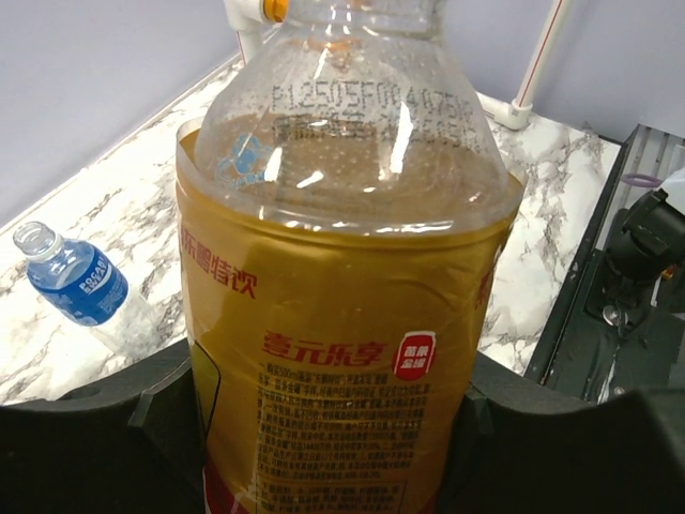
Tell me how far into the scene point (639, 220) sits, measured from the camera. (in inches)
Roughly 18.4 inches from the viewpoint.
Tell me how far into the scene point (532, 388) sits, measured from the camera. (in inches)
Roughly 3.1 inches from the viewpoint.
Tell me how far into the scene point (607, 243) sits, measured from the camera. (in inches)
Roughly 23.0 inches from the viewpoint.
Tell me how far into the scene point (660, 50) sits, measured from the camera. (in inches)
Roughly 24.6 inches from the viewpoint.
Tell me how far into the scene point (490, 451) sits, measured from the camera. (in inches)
Roughly 2.4 inches from the viewpoint.
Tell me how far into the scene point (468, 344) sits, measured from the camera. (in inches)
Roughly 3.0 inches from the viewpoint.
